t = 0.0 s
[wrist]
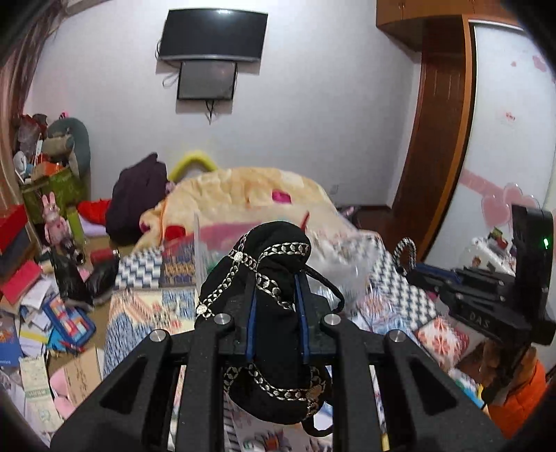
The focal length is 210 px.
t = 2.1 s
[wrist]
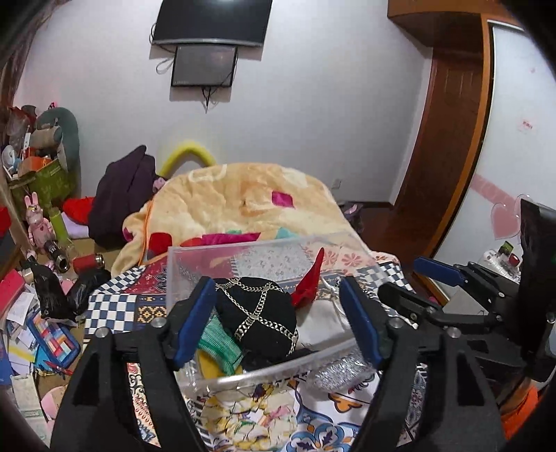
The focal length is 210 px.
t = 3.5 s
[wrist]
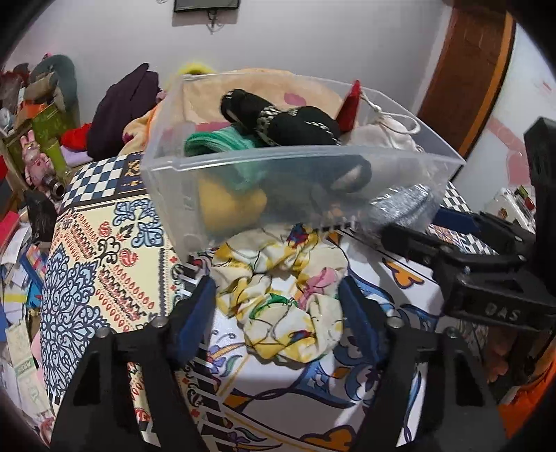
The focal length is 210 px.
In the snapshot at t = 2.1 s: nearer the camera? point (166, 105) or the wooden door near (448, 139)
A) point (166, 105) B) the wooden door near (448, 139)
A
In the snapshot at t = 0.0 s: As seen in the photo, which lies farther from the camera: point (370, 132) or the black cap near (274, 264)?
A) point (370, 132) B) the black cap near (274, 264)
A
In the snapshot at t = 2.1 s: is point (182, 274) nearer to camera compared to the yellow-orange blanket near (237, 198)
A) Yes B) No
A
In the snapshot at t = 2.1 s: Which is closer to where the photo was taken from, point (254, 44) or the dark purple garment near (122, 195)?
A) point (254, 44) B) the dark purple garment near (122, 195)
B
